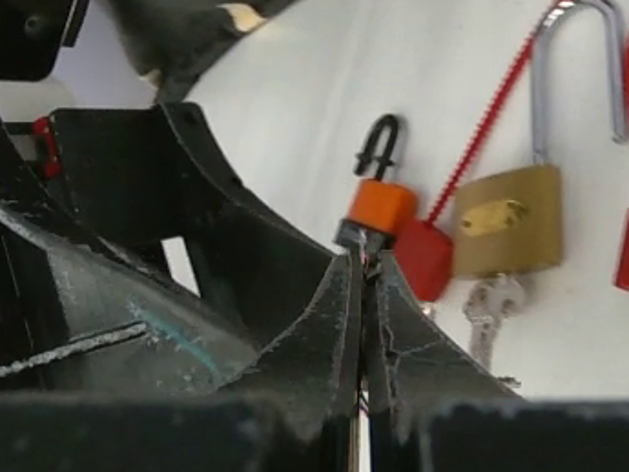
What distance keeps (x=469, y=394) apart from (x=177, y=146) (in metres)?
0.197

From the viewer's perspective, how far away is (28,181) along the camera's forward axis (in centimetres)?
20.0

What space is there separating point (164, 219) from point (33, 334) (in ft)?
0.222

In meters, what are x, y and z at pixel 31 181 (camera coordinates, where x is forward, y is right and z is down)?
(0.201, -0.077, -0.015)

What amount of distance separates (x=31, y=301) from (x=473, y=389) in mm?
154

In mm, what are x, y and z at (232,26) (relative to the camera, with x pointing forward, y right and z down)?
(616, -71, -183)

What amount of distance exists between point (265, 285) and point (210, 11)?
0.418m

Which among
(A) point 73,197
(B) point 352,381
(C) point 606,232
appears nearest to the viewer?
(B) point 352,381

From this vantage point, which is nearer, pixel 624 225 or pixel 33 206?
pixel 33 206

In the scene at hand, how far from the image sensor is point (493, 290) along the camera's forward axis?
0.317 metres

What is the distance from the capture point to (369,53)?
1.503ft

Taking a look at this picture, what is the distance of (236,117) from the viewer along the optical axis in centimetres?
61.4

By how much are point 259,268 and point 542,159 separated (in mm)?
147

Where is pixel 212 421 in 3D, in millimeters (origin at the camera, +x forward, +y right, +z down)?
(35, -5, 9)

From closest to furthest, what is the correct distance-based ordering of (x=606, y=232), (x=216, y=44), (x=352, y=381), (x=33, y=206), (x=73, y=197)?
1. (x=352, y=381)
2. (x=33, y=206)
3. (x=73, y=197)
4. (x=606, y=232)
5. (x=216, y=44)

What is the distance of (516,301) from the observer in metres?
0.306

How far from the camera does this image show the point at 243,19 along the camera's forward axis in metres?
0.599

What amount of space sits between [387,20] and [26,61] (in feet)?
0.848

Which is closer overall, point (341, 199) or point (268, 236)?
point (268, 236)

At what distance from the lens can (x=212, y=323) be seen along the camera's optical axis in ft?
0.560

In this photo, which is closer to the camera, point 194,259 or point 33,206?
point 33,206

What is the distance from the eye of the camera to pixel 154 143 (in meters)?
0.261

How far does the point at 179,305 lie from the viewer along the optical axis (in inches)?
6.83
